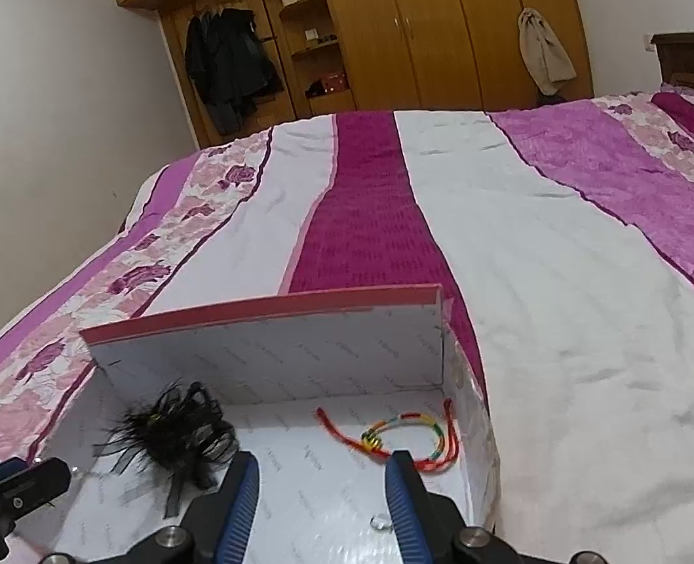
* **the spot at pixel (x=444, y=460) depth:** 20 centimetres
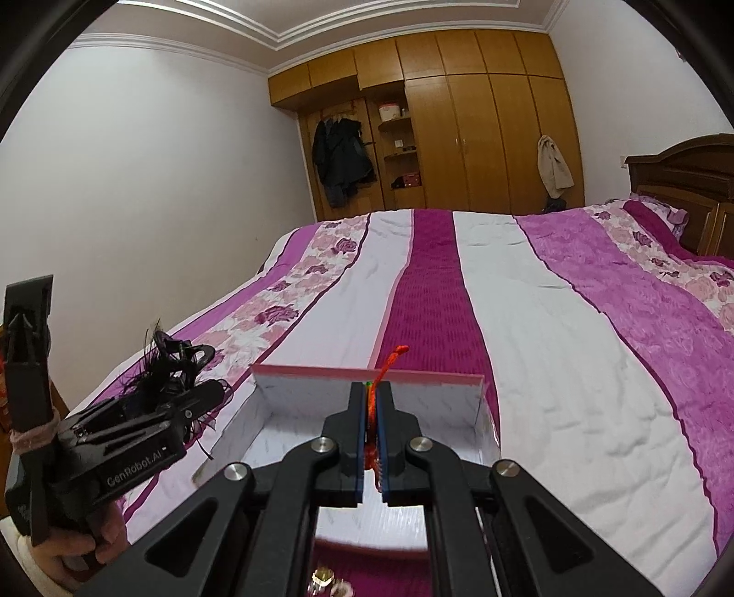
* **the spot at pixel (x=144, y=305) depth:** 131 centimetres
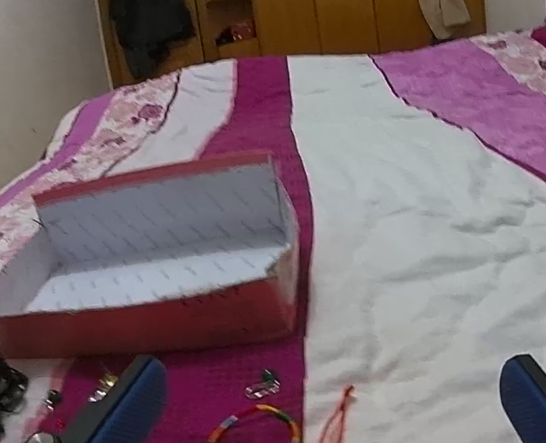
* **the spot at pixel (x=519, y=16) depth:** 185 centimetres
